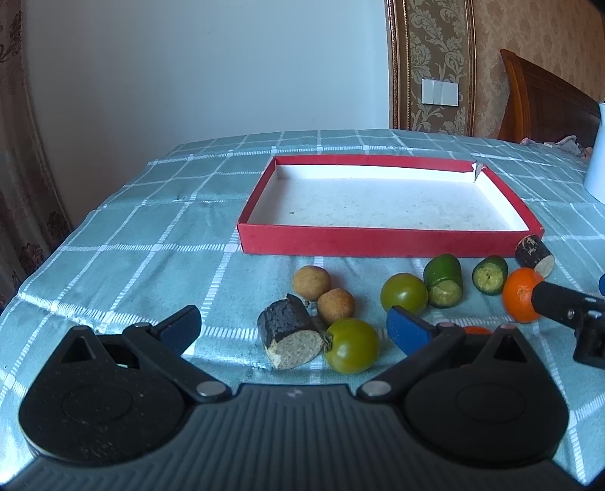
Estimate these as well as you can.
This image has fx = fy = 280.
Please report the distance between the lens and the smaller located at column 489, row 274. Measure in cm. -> Around 18.9 cm
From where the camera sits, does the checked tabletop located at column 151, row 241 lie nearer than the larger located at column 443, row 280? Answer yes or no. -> No
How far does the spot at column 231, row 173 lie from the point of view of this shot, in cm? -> Around 45.3 cm
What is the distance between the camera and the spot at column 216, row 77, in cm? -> Around 74.4 cm
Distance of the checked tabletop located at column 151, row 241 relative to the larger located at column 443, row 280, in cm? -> Around 30.1 cm
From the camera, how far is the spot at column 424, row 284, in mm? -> Around 180 mm
